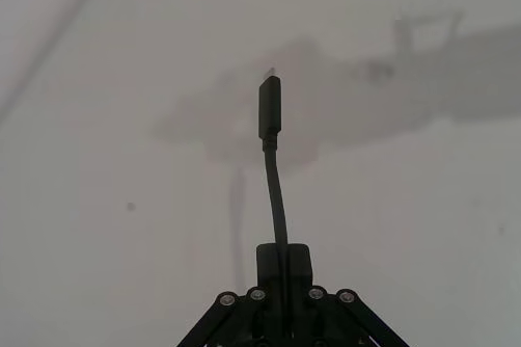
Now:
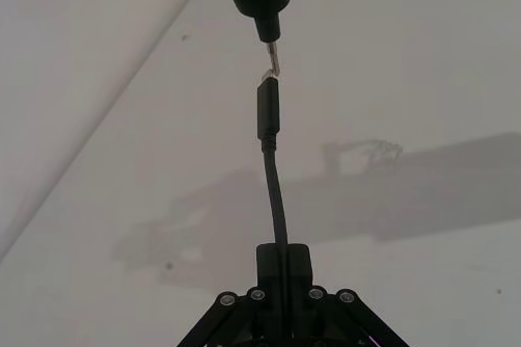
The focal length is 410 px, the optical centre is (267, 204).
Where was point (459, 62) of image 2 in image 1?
out of view
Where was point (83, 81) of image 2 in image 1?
[33, 4]
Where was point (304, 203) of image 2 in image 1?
[283, 134]
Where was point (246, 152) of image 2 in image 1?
[218, 79]
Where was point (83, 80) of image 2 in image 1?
[33, 3]
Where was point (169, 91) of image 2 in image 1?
[131, 14]
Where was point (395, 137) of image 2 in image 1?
[387, 59]
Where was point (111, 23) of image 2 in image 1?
out of view
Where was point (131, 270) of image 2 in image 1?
[90, 214]
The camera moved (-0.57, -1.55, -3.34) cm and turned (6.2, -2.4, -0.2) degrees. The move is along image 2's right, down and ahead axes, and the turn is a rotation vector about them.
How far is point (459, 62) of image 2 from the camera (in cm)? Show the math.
Match in image 1: out of view, so can't triangulate
Estimated depth ≈ 31.4 cm
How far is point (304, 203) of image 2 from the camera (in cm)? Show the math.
Match in image 1: (283, 134)
Lens distortion: small
Corrected for the turn = (283, 134) rotated by (-6.2, 2.4, 0.2) degrees = (300, 179)
Shift in y = 179 - 203 = -24 px
Pixels from centre = 179 - 204 = -25 px
Depth = (focal length · move down - pixels from centre · move ahead) / shift = (410 · (-1.55) - (-25) · (-3.34)) / (-24) = (-635.5 - 83.5) / (-24) = -719 / (-24) = 30.0 cm
